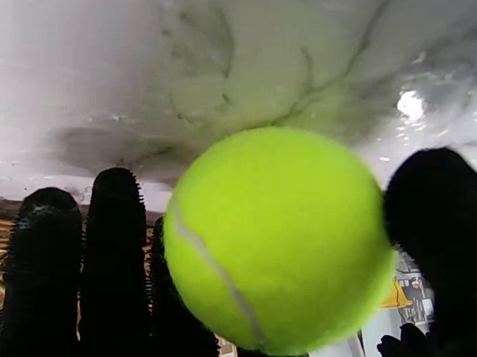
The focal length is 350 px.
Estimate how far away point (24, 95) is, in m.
0.08
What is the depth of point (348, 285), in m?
0.07
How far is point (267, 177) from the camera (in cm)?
7.7
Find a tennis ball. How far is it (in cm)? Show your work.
Pixel: (282, 255)
Endpoints: (168, 265), (382, 219)
Apparent size = sqrt((382 - 168)**2 + (265 - 219)**2) = 219 px
Real size ~ 5.0 cm
Depth = focal length * real size / apparent size = 350 * 5.0 / 219 = 8.0 cm
